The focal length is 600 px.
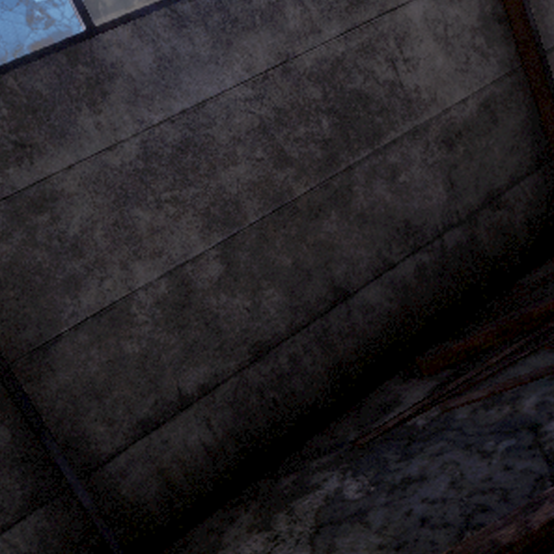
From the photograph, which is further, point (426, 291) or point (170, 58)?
point (426, 291)

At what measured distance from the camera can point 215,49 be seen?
6834 millimetres

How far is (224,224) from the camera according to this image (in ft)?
21.8

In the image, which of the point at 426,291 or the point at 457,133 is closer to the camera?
the point at 426,291

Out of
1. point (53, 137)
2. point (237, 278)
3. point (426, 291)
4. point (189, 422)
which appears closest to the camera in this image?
point (53, 137)

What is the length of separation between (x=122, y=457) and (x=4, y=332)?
170 cm

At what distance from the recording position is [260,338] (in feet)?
22.1

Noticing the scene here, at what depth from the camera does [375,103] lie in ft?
26.1

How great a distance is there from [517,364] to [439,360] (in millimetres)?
854

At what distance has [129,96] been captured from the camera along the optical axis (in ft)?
20.5

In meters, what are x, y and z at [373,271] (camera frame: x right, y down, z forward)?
(1.13, -0.01, 7.70)

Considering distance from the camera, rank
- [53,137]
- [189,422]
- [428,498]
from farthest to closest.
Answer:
[189,422]
[53,137]
[428,498]

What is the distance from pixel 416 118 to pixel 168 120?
11.0 feet

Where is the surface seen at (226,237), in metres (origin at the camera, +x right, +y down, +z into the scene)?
(-0.58, -0.39, 6.65)

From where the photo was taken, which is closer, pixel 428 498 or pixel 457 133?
pixel 428 498

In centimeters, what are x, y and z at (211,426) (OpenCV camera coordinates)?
(-71, 162, 628)

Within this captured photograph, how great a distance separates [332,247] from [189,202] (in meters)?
1.87

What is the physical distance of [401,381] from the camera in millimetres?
7447

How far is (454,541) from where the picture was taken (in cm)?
434

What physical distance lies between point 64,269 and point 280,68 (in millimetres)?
3373

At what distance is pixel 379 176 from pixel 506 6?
315 cm

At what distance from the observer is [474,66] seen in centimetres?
890

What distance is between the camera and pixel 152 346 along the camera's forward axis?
6.03m
